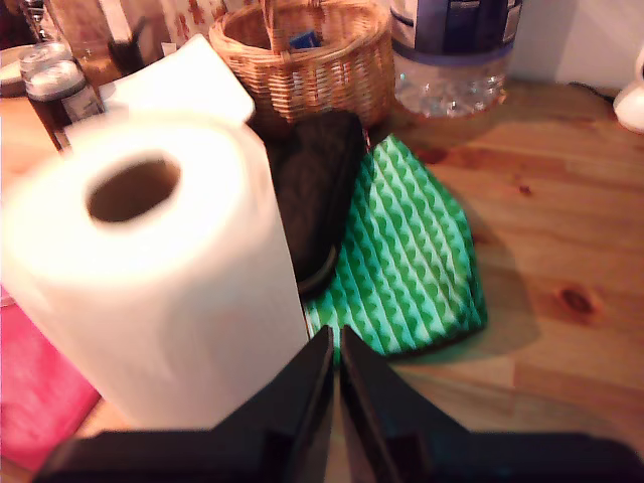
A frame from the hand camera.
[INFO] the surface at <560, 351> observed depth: 357 millimetres.
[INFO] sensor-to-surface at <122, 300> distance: 155 millimetres.
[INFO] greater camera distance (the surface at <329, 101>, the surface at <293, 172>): The surface at <329, 101>.
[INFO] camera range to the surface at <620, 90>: 607 millimetres.
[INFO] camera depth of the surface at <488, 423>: 324 millimetres.
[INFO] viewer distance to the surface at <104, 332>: 162 millimetres.
